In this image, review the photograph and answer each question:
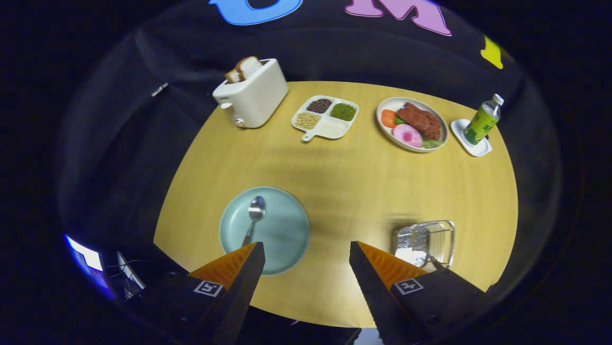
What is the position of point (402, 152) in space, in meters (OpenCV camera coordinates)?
(0.227, -0.055, 0.362)

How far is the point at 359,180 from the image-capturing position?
35.7 centimetres

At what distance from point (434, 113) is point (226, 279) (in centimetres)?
57.4

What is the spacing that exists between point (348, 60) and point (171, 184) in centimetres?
78.7

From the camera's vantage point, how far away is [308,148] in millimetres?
426

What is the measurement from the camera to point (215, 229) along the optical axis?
362mm

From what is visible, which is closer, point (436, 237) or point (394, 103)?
point (436, 237)

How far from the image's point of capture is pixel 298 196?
36.9 cm

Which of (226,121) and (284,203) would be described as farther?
(226,121)

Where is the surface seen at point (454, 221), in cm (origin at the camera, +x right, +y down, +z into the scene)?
(31.3, 11.3, 25.1)

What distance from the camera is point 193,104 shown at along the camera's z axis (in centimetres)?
74.0

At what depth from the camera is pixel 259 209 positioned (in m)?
0.36

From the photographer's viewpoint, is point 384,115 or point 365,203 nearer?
point 365,203

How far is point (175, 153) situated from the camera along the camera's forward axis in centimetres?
71.3

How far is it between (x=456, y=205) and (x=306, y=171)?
14.25 inches

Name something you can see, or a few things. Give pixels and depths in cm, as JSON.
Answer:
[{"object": "plate", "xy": [289, 231], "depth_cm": 32.5}, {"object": "table", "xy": [347, 183], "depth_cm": 36.0}]

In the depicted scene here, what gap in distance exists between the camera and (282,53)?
1.580 feet

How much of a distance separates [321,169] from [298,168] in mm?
53
